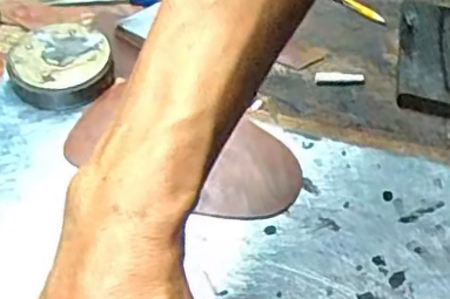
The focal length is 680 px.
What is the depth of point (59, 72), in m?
0.502
